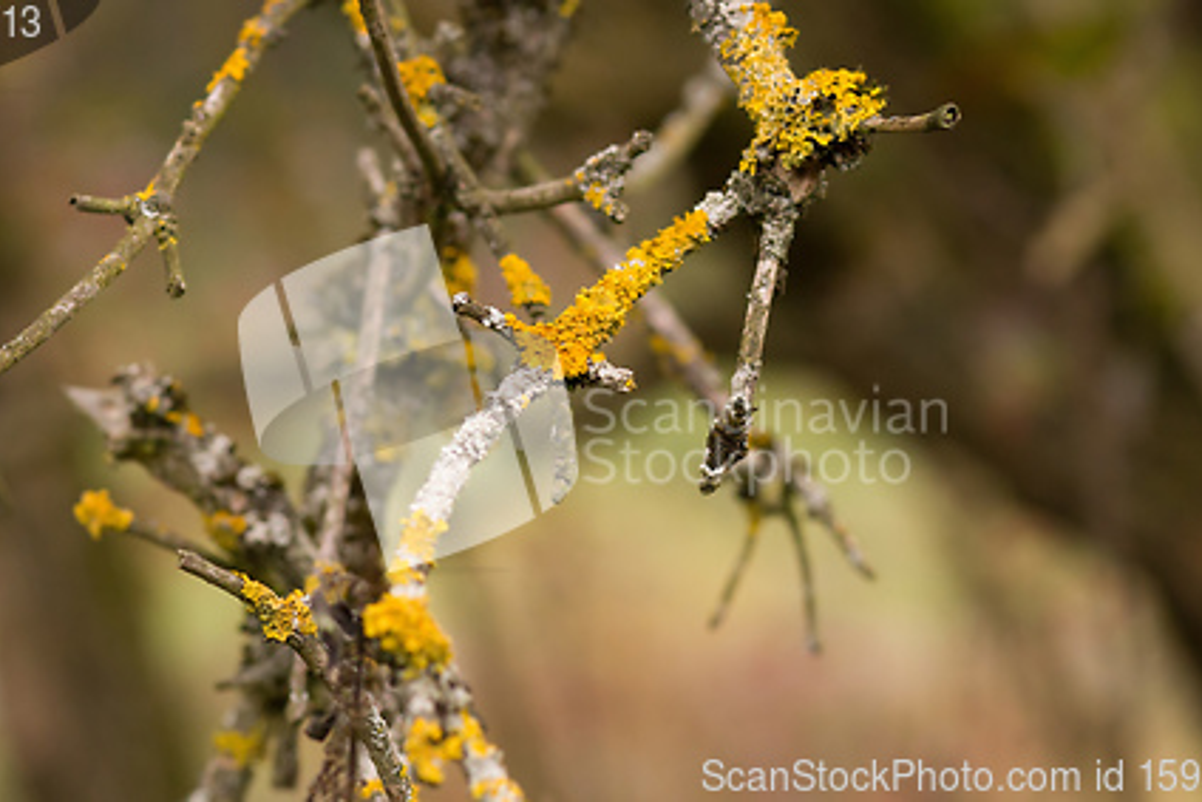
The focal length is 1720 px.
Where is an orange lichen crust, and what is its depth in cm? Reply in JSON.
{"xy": [616, 296], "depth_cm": 32.0}
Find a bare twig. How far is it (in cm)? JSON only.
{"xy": [749, 352], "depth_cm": 30.8}
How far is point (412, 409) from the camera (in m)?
0.405
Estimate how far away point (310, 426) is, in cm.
40.2
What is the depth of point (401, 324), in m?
0.404
